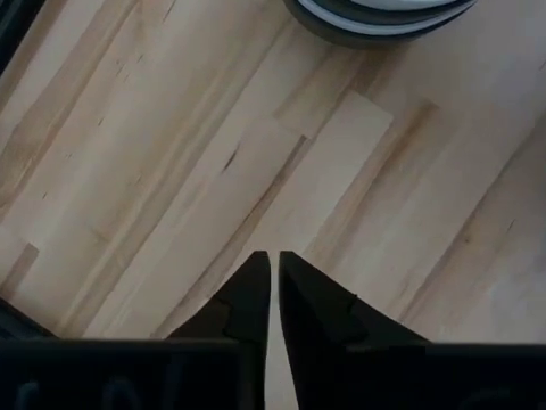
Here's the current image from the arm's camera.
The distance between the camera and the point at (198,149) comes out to 297 mm.
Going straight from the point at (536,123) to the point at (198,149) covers 268 mm.
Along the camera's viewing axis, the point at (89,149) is 295 mm out.
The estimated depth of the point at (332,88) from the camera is 298 mm.
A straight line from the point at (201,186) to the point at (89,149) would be 99 mm long.
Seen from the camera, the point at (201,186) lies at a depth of 298 mm.
